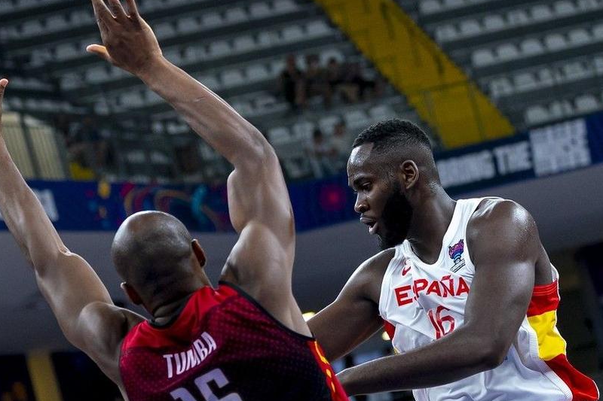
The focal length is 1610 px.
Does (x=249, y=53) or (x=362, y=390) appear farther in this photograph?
(x=249, y=53)

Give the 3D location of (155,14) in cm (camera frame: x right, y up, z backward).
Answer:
(-217, 278, -2415)

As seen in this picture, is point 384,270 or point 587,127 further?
point 587,127

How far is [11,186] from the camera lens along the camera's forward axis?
4.13 metres

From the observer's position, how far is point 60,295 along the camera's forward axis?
3.97 metres

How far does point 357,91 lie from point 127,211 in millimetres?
4628

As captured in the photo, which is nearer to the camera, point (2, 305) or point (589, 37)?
point (2, 305)

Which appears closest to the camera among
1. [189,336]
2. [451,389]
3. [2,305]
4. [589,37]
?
[189,336]

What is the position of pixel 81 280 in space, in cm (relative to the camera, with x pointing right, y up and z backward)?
(-54, -20, -398)

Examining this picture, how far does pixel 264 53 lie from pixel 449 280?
63.6 feet

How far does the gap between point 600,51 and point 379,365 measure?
66.2 ft

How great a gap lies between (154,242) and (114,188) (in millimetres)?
14786

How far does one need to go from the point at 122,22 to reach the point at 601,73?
63.7ft

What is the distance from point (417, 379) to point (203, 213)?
15225mm

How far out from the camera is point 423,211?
4675 mm

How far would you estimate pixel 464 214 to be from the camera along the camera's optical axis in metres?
4.67

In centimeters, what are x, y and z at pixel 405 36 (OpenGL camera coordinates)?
(157, 248, -2417)

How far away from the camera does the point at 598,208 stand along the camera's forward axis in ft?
75.3

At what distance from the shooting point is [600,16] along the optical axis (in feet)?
78.9

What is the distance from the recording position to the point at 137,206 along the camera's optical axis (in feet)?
61.6

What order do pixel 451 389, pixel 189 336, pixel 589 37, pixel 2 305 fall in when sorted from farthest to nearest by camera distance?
pixel 589 37, pixel 2 305, pixel 451 389, pixel 189 336

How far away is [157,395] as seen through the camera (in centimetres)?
368

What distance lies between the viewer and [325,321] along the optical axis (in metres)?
4.80
